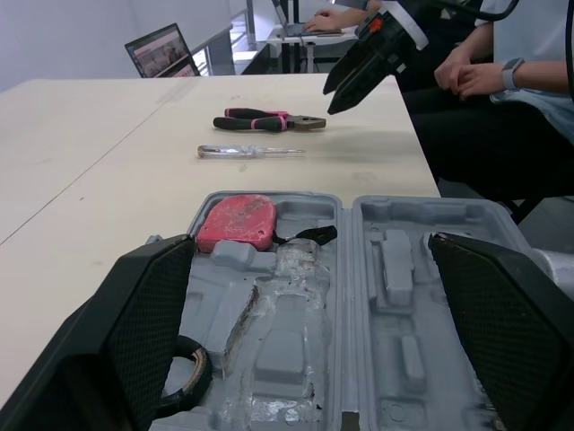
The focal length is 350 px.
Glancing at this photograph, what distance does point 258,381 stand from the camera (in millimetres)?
189

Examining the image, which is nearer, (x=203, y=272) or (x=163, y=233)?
(x=203, y=272)

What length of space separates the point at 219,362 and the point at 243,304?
0.125 ft

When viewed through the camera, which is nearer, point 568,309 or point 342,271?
point 568,309

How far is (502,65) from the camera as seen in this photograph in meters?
0.786

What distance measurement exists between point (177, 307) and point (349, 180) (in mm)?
299

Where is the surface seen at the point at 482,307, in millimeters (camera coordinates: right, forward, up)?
(43, 76, -20)

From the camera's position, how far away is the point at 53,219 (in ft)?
1.109

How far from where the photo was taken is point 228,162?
41.2cm

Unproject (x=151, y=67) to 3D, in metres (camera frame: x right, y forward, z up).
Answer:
(-0.352, 0.919, 0.391)

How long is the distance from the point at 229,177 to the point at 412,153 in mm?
211

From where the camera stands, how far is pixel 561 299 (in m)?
0.062

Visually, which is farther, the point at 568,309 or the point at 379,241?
the point at 379,241

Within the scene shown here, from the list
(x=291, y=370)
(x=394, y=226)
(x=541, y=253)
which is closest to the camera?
(x=291, y=370)

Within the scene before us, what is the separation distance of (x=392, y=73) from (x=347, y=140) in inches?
4.00

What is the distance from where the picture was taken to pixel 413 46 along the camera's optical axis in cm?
34.5

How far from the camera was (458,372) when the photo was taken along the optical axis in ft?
0.614

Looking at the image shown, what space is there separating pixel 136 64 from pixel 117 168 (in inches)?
22.95

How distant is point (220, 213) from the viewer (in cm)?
29.4

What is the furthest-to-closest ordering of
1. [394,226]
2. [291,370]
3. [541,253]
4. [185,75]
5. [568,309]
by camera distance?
[185,75] → [394,226] → [541,253] → [291,370] → [568,309]

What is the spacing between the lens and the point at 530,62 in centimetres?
74.9

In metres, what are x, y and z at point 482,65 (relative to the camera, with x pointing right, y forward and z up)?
(0.460, 0.814, 0.355)

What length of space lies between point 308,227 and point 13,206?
308 millimetres
